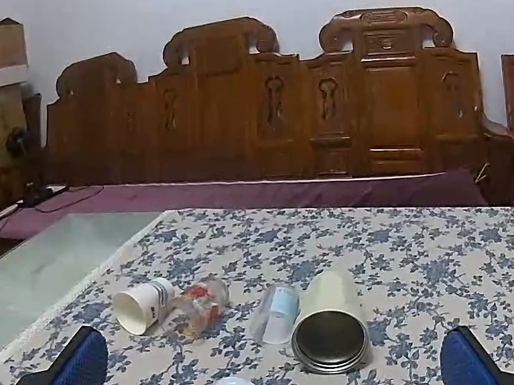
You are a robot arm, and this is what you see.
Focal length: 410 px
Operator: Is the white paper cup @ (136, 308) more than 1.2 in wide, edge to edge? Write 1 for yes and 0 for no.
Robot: 1
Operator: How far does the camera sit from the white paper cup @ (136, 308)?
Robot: 22 in
